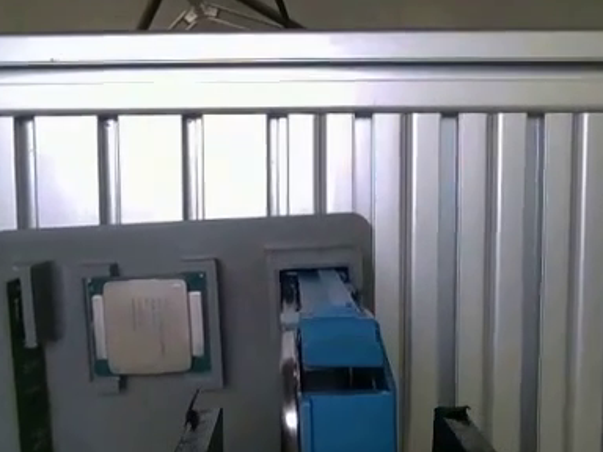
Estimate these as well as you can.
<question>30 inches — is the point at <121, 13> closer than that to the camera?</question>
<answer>no</answer>
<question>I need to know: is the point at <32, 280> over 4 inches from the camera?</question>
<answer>yes</answer>
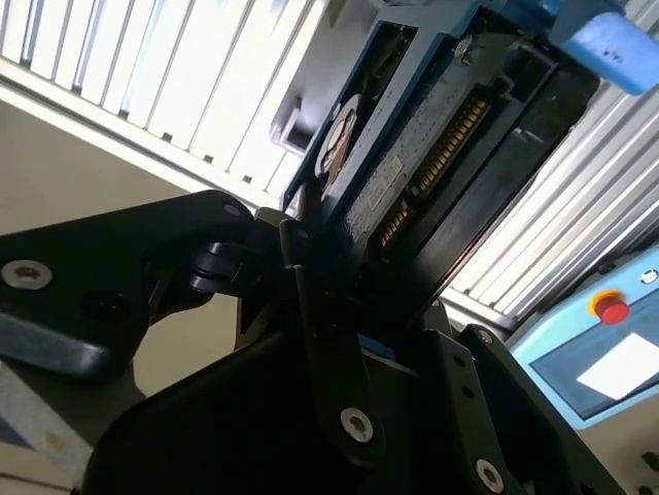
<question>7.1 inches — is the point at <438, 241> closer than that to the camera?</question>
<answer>yes</answer>
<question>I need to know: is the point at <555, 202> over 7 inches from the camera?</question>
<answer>yes</answer>
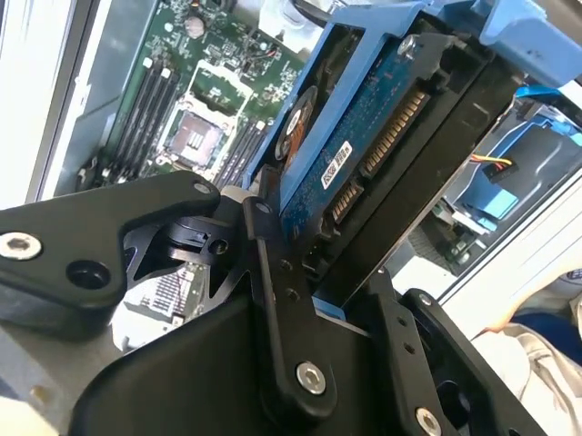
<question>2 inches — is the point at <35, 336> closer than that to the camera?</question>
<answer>no</answer>
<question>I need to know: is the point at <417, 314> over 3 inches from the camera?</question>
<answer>yes</answer>
